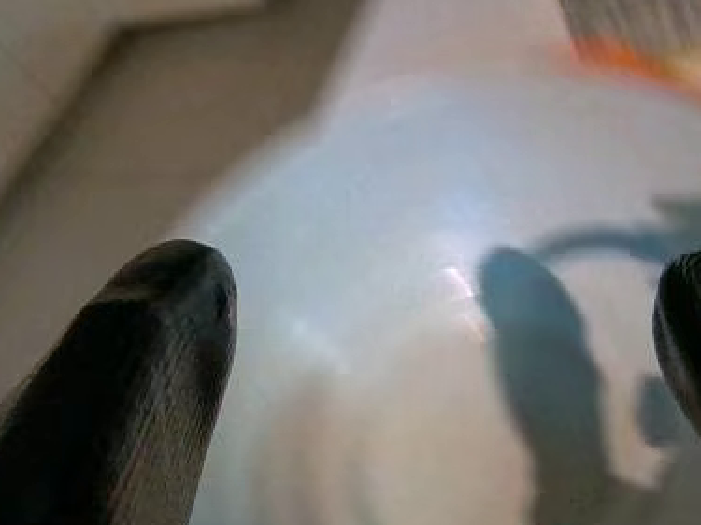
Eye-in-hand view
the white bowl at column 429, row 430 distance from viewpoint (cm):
19.5
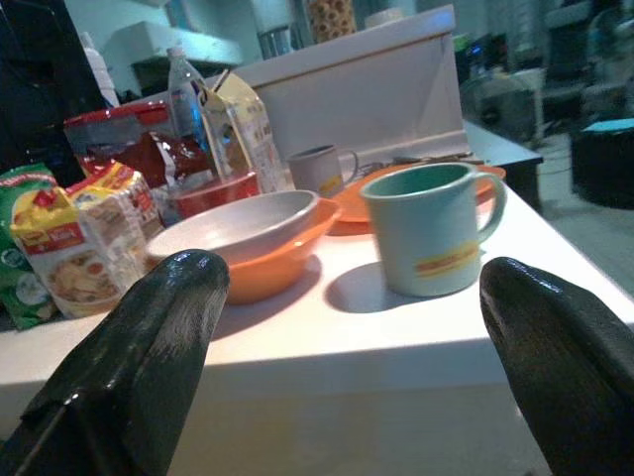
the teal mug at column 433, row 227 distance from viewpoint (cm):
27.2
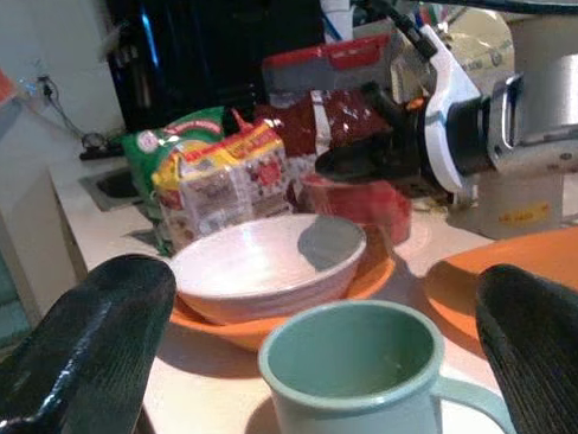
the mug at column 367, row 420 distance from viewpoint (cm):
19.5
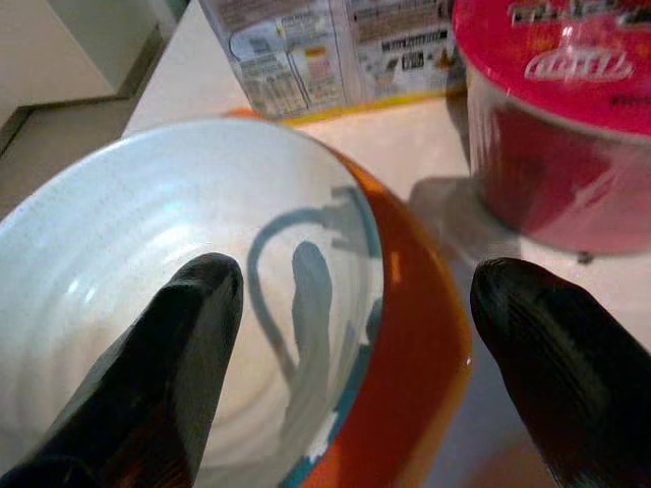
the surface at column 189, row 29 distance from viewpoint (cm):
37.3
